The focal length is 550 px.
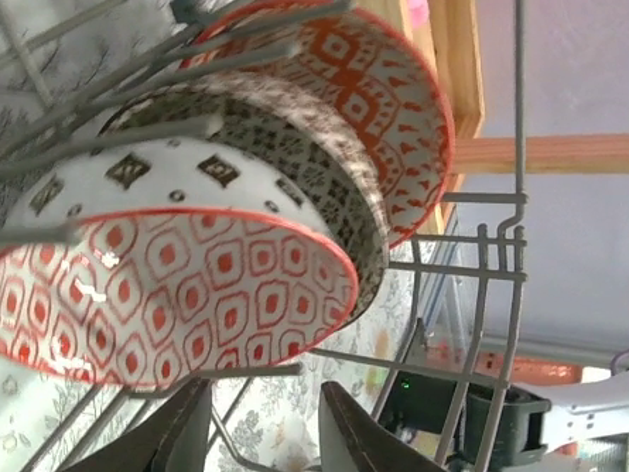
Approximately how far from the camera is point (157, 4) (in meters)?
0.272

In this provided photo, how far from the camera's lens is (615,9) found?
59.5 centimetres

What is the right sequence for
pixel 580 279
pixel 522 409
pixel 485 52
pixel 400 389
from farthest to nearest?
pixel 580 279, pixel 485 52, pixel 400 389, pixel 522 409

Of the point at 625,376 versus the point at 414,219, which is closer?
the point at 414,219

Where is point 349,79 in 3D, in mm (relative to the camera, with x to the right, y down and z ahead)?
(13, -61, 223)

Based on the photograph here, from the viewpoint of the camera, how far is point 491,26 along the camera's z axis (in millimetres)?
655

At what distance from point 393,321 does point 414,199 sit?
1.322 ft

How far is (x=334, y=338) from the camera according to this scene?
0.487 metres

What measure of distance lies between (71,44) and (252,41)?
0.272 ft

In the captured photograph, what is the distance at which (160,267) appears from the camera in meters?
0.221

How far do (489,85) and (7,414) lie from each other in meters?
0.649

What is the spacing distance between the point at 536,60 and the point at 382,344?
0.367 m

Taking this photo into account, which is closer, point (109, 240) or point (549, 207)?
point (109, 240)

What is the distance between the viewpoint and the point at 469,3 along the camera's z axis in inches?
24.87

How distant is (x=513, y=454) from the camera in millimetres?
520

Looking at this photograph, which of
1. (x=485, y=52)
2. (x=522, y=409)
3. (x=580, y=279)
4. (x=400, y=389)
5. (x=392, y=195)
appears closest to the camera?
(x=392, y=195)

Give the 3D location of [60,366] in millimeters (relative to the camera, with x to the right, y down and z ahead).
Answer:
(-98, 50, 201)

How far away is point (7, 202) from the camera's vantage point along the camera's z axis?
206mm

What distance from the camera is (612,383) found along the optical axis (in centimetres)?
61.9

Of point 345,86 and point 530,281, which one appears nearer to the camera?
point 345,86

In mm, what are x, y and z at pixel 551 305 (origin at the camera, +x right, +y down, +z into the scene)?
(381, 114, 908)

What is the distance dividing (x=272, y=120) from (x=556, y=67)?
58.9cm
